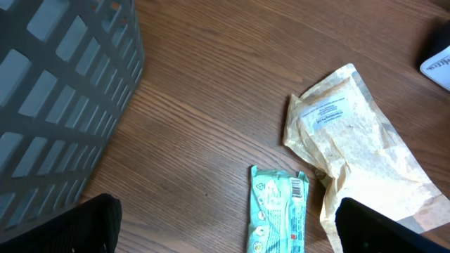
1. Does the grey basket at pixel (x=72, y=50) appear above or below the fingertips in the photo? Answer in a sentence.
In the photo, the grey basket at pixel (x=72, y=50) is above the fingertips.
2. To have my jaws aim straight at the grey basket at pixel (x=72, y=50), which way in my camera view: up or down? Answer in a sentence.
Go up to aim at the grey basket.
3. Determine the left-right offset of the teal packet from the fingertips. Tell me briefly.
Probably 6.9 centimetres right.
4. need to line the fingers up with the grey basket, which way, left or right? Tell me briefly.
From what I can see, left.
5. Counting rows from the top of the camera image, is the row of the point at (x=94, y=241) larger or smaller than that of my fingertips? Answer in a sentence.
The row number is larger for the point at (x=94, y=241).
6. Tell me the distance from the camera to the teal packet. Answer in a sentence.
I'd say 29.5 centimetres.
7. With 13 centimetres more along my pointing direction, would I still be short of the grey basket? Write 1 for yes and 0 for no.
0
